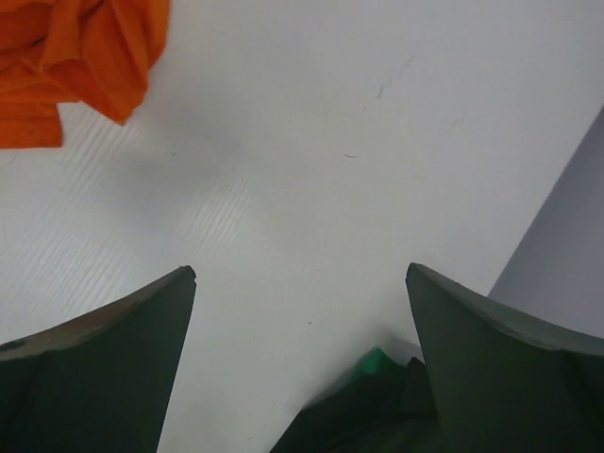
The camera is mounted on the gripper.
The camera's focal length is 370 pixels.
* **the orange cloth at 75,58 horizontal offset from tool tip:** 13 centimetres left
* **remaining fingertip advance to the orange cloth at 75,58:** 13 centimetres
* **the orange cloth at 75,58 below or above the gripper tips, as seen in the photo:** above
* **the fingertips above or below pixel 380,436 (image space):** above
